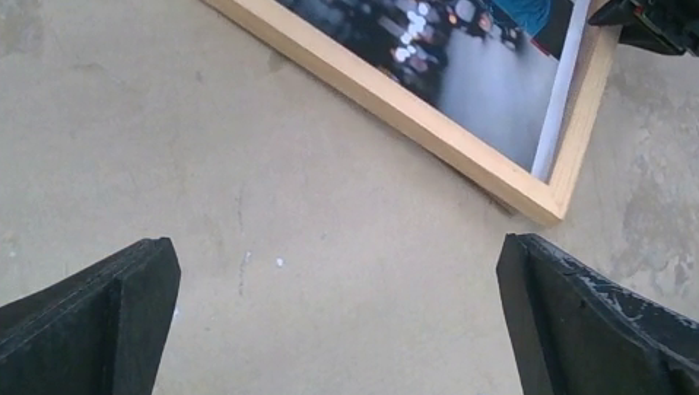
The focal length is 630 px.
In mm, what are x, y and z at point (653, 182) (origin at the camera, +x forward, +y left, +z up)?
(582, -287, 14)

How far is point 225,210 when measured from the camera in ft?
1.314

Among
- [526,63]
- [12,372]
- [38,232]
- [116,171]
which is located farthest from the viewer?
[526,63]

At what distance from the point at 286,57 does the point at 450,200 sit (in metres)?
0.162

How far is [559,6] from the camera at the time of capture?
1.987 ft

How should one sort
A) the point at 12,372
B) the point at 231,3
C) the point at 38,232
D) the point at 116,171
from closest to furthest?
the point at 12,372 → the point at 38,232 → the point at 116,171 → the point at 231,3

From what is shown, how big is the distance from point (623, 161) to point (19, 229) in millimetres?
493

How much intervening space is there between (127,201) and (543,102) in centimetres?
36.0

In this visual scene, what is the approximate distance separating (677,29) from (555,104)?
11.7 centimetres

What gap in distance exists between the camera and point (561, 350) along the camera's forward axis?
111 mm

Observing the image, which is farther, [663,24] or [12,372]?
[663,24]

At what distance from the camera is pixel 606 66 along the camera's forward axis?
55.1 cm

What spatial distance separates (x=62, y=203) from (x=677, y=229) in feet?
1.687

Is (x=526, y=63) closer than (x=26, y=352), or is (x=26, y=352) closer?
(x=26, y=352)

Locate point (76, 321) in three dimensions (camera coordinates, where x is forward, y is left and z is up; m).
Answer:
(0.101, 0.042, -0.019)

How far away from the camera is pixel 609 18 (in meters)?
0.525

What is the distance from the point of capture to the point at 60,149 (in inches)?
14.61

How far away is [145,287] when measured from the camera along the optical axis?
131 mm

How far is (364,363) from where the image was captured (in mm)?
406

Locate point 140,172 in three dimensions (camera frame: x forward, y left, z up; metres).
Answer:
(0.386, 0.127, 0.016)

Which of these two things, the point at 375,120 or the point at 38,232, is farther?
the point at 375,120

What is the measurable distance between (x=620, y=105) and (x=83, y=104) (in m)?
0.481

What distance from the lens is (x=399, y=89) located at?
0.453 m
